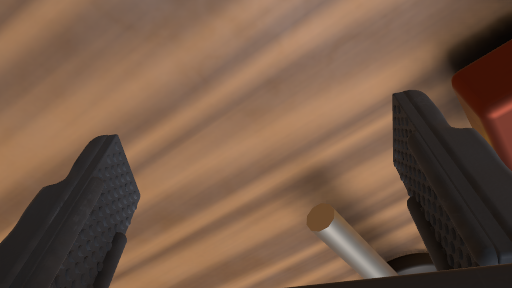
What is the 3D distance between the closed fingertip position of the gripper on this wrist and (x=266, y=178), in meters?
0.218

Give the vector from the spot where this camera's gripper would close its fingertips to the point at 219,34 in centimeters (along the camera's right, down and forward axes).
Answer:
(-2.4, -7.3, 12.7)

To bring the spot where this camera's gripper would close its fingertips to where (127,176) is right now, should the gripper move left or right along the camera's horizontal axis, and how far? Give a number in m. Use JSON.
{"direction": "left", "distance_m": 0.046}

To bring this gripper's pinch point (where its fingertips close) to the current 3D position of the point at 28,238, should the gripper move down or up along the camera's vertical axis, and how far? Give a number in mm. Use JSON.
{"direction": "down", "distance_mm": 22}

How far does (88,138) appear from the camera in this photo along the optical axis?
0.322 m

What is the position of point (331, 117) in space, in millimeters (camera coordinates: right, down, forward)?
(59, -21, 335)

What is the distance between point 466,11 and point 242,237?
27.0cm

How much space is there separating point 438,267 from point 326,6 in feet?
0.682

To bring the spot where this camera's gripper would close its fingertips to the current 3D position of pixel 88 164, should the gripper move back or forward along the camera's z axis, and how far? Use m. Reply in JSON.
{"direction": "back", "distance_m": 0.020}

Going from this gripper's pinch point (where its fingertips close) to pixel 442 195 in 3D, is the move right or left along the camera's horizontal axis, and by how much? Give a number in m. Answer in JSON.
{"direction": "right", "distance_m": 0.041}

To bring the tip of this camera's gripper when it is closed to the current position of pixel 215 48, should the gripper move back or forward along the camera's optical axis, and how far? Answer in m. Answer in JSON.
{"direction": "forward", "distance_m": 0.133}

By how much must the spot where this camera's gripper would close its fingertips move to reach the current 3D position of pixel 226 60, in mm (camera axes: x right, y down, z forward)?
(-21, -59, 140)

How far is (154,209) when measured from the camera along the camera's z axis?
37.8 cm

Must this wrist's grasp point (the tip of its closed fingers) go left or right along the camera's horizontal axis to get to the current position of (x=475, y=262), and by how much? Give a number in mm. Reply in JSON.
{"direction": "right", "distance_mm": 45}

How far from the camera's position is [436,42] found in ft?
0.995

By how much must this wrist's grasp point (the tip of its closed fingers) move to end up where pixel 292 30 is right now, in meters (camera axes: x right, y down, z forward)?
(0.024, -0.077, 0.131)

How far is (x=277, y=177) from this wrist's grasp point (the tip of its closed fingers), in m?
0.219

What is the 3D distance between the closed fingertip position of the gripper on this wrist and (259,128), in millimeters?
181

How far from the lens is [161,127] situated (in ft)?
1.060

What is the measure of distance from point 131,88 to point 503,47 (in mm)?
247
